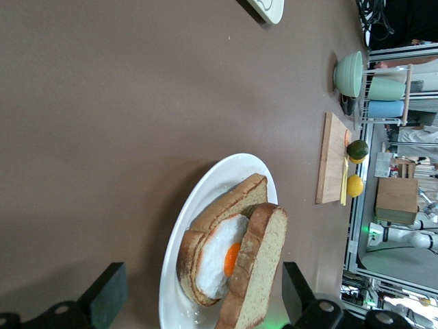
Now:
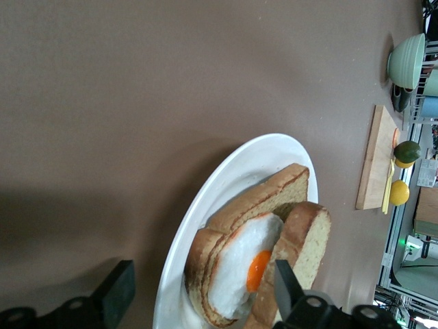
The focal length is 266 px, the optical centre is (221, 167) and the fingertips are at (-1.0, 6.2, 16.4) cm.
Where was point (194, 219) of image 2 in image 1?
[182, 223]
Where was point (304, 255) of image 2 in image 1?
[266, 243]
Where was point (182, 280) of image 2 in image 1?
[175, 270]
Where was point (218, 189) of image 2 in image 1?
[198, 199]
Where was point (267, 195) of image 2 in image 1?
[235, 200]
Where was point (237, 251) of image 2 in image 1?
[215, 245]
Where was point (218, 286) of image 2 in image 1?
[203, 272]
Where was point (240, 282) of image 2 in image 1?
[219, 268]
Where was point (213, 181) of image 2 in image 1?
[194, 194]
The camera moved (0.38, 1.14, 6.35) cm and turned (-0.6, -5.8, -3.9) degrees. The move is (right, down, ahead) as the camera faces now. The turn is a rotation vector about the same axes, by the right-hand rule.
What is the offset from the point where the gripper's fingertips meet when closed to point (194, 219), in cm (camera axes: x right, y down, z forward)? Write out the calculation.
Same point in image 1: (182, 223)
Lens distortion: small
With the camera's turn undone = (182, 223) rotated by (0.6, 5.8, 3.9) degrees = (206, 218)
Disparity in x = 206 - 194 = 12 px
Pixels from centre = 206 - 221 = -15 px
Depth = (focal length * move right - pixels from centre * move ahead) / disparity = (266 * 0.38 - (-15) * 6.35) / 12 = (101.08 - (-95.25)) / 12 = 196.33 / 12 = 16.4 cm
Right of the camera = (x - centre x) * depth / focal length = (194 - 221) * 16.4 / 266 = -1.7 cm
Down from the camera = (y - centre y) * depth / focal length = (219 - 167) * 16.4 / 266 = 3.2 cm
Offset = (right, down, depth) - fingertips = (-1.7, 3.2, 16.4) - (-1.0, 6.2, 16.4) = (-0.7, -3.0, 0.0) cm
Would closing now pinch that exact spot? no
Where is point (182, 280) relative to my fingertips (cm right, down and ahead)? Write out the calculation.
Same point in image 1: (175, 270)
Lens distortion: small
With the camera's turn undone = (175, 270) rotated by (0.6, 5.8, 3.9) degrees = (196, 263)
Disparity in y = 263 - 280 = -17 px
Pixels from centre = 263 - 167 = 96 px
Depth = (focal length * move down - pixels from centre * move ahead) / disparity = (266 * 1.14 - 96 * 6.35) / (-17) = (303.24 - 609.6) / (-17) = -306.36 / (-17) = 18.0 cm
Right of the camera = (x - centre x) * depth / focal length = (182 - 221) * 18.0 / 266 = -2.6 cm
Down from the camera = (y - centre y) * depth / focal length = (280 - 167) * 18.0 / 266 = 7.6 cm
Offset = (right, down, depth) - fingertips = (-2.6, 7.6, 18.0) - (-1.0, 6.2, 16.4) = (-1.6, 1.4, 1.6) cm
Would closing now pinch that exact spot? no
